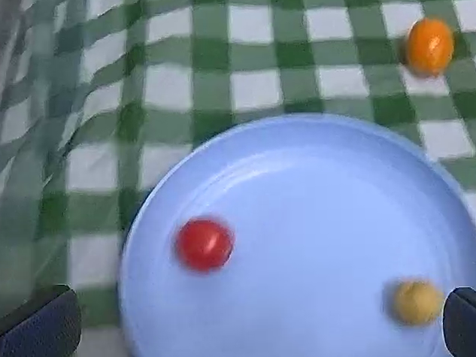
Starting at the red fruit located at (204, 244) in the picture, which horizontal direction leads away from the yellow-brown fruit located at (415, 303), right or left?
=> Left
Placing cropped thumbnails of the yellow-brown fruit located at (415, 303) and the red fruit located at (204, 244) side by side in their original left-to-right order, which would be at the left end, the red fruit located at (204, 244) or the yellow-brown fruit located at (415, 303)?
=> The red fruit
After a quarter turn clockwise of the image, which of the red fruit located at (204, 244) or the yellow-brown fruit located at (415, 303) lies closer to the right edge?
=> The red fruit
